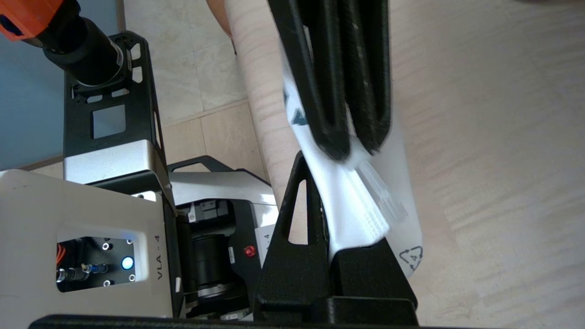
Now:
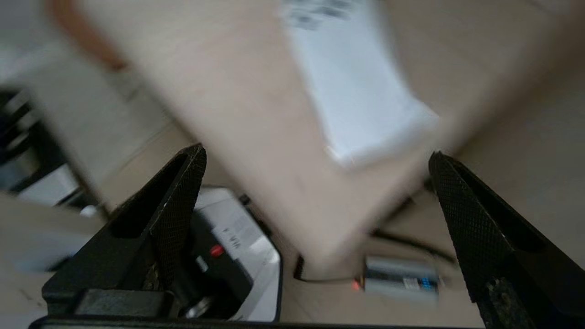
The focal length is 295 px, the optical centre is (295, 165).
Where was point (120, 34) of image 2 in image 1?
[239, 51]
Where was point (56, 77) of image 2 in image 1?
[170, 12]
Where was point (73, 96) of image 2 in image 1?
[178, 35]
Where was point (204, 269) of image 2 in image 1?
[232, 261]
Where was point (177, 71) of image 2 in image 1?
[284, 127]
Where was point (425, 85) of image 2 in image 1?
out of view
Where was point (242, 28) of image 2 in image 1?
hidden
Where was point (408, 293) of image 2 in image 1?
out of view
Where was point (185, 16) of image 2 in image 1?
hidden
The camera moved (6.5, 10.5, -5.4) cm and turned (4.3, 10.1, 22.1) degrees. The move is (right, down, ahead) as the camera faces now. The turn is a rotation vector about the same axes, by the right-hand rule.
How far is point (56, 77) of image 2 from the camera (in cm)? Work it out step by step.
In image 1: (170, 12)
Lens distortion: small
With the camera's turn undone = (170, 12) rotated by (-4.3, -10.1, -22.1) degrees = (59, 96)
Disparity in y = 96 - 77 = 19 px
Pixels from centre = 96 - 165 = -69 px
Depth = (focal length * move down - pixels from centre * move ahead) / disparity = (295 * 10.5 - (-69) * (-5.4)) / 19 = (3097.5 - 372.6) / 19 = 2724.9 / 19 = 143.4 cm
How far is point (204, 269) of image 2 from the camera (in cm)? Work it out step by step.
In image 1: (232, 261)
Lens distortion: small
With the camera's turn undone = (232, 261) rotated by (-4.3, -10.1, -22.1) degrees = (223, 319)
Disparity in y = 319 - 269 = 50 px
Pixels from centre = 319 - 165 = 154 px
Depth = (focal length * move down - pixels from centre * move ahead) / disparity = (295 * 10.5 - 154 * (-5.4)) / 50 = (3097.5 - (-831.6)) / 50 = 3929.1 / 50 = 78.6 cm
